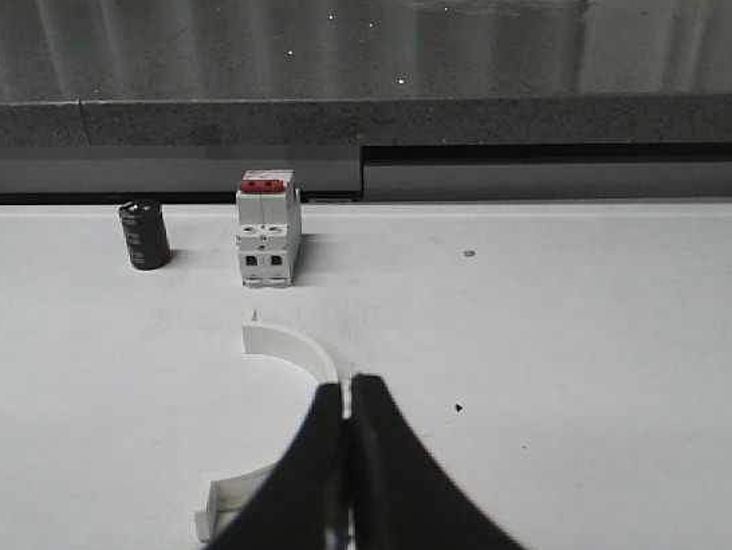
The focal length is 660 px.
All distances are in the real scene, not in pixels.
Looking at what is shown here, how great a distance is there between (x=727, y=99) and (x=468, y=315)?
0.877ft

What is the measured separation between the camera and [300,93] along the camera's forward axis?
0.540 meters

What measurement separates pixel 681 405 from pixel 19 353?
1.283ft

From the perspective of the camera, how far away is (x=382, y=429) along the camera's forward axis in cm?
9.4

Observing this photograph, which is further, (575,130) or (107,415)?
(575,130)

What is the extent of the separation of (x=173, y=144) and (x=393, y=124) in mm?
184

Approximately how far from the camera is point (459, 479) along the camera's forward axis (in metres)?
0.324

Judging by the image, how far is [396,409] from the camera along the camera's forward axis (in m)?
0.099

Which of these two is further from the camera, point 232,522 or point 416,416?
point 416,416

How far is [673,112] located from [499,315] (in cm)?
22.4

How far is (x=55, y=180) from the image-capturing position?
0.579 meters

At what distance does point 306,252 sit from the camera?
513 millimetres

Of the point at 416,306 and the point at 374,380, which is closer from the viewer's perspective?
the point at 374,380

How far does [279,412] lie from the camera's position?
36.5cm

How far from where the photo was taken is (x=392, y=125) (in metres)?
0.528

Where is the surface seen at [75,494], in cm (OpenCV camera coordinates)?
(-14.0, 10.6, 32.1)

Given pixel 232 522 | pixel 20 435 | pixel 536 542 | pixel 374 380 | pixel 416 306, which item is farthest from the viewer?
pixel 416 306

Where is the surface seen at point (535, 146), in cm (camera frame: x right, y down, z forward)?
(14.2, -10.8, 55.8)

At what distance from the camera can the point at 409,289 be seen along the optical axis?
0.466 meters

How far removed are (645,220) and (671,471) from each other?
0.269 metres

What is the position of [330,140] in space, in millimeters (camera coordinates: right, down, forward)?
(-29, -111, 537)

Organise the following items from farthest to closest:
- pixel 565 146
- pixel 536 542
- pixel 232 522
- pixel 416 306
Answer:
pixel 565 146 → pixel 416 306 → pixel 536 542 → pixel 232 522

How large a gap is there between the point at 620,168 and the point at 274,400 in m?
0.360
